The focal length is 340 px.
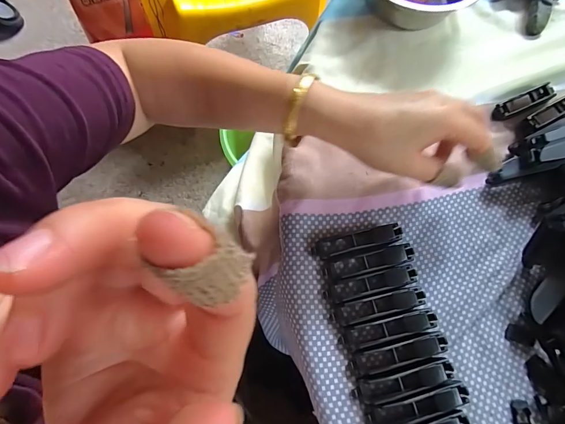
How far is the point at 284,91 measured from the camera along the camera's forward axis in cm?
25.4

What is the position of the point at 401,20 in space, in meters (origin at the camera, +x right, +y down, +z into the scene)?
(0.125, -0.201, 0.356)

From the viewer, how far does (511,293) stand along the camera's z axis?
0.935ft

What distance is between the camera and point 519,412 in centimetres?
25.7

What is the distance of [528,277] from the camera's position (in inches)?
11.38

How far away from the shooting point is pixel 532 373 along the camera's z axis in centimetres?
26.9

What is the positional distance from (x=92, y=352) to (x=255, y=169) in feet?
1.054

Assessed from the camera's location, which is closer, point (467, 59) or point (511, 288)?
point (511, 288)

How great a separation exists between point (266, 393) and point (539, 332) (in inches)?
29.54

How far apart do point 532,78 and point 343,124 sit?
0.245m

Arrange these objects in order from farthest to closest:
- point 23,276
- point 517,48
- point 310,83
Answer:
1. point 517,48
2. point 310,83
3. point 23,276

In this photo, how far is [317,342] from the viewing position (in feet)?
0.880

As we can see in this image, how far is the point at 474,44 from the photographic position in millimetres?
372

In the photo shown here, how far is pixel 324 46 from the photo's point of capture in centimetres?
36.3

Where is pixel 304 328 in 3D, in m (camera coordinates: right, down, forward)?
(0.018, 0.093, 0.272)

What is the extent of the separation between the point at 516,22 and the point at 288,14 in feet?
2.471

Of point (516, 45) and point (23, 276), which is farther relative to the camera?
point (516, 45)

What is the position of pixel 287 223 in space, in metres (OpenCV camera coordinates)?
(0.005, 0.010, 0.298)

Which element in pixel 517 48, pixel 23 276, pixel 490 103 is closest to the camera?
pixel 23 276

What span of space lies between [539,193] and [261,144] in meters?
0.297

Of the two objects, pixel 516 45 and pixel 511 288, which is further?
pixel 516 45

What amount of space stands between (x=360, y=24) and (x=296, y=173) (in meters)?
0.193

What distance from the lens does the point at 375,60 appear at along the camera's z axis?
35.5cm
